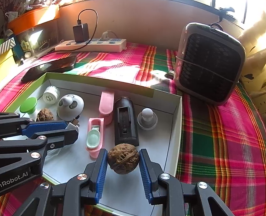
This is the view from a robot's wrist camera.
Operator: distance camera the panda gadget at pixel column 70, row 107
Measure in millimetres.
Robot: Roughly 158 mm
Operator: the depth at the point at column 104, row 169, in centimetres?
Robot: Roughly 9 cm
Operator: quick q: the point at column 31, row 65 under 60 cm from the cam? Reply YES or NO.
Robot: YES
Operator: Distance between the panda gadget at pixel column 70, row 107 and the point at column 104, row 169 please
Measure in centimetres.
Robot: Roughly 10 cm
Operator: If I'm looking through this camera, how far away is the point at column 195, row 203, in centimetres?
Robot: Roughly 6 cm
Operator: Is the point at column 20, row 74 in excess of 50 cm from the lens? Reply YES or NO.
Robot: NO
